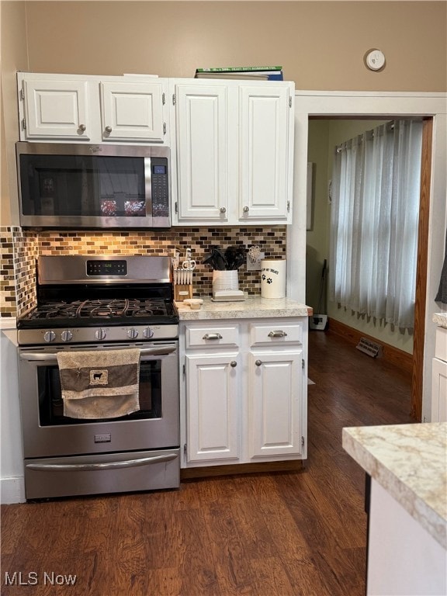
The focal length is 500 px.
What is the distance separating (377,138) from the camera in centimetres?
488

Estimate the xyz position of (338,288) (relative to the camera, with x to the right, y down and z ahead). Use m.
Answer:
(1.38, -0.12, 5.97)

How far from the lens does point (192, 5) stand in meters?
2.89

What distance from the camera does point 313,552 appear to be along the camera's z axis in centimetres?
204

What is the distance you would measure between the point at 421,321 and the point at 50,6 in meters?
2.97

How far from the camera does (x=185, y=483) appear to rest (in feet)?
8.70

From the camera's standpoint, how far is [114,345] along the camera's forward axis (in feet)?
8.05

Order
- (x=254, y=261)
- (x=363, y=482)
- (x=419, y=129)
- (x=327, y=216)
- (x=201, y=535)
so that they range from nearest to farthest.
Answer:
(x=201, y=535)
(x=363, y=482)
(x=254, y=261)
(x=419, y=129)
(x=327, y=216)

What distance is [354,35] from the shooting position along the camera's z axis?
3.04 meters

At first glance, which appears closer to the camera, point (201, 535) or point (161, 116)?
point (201, 535)

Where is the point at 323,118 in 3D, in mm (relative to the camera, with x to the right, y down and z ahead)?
(637, -1139, 3158)

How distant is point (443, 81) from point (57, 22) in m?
2.36

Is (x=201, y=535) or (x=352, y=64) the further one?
(x=352, y=64)

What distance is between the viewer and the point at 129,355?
240 cm

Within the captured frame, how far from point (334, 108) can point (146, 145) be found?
1.22 meters

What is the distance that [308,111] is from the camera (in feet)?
9.95

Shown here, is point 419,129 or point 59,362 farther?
point 419,129

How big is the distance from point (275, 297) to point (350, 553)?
139cm

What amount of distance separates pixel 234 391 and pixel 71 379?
826mm

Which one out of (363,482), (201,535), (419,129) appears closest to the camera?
(201,535)

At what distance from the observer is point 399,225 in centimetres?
449

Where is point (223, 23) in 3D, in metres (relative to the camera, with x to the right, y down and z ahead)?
(0.00, -1.61, 2.93)

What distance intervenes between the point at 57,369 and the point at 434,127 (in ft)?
8.89
